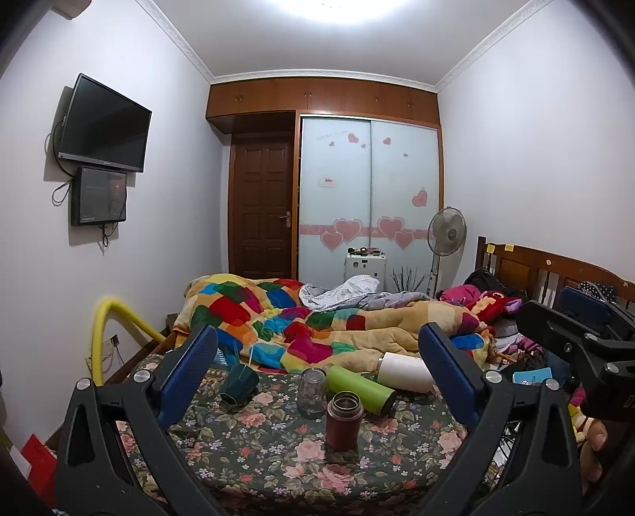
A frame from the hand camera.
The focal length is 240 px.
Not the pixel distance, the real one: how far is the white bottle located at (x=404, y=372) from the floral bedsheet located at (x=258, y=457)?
356 mm

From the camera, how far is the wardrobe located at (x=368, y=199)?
2345 mm

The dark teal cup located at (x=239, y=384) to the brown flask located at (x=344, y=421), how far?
253 mm

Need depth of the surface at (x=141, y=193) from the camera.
1335 mm

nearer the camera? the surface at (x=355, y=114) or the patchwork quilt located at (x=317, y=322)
The patchwork quilt located at (x=317, y=322)

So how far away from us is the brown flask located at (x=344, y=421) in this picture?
317 mm

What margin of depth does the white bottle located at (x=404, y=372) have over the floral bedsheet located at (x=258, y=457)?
160 mm

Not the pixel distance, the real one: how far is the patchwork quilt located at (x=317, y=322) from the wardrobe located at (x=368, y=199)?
1637 mm

